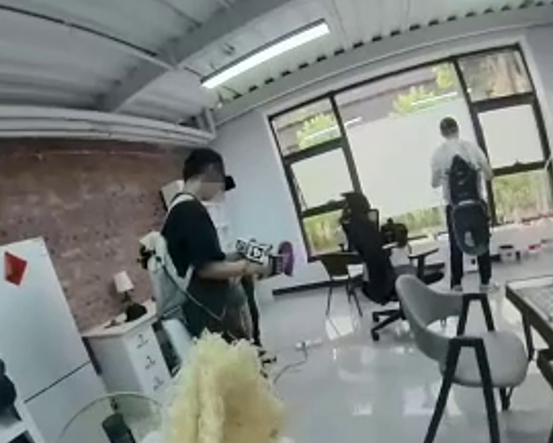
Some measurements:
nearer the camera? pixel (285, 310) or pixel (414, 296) pixel (414, 296)
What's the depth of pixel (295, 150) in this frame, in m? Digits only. 4.61
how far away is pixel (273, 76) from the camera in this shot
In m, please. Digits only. 4.16
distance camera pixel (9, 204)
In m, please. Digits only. 1.89
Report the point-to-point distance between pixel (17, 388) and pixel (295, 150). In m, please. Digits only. 4.28
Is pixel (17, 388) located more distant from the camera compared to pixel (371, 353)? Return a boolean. false
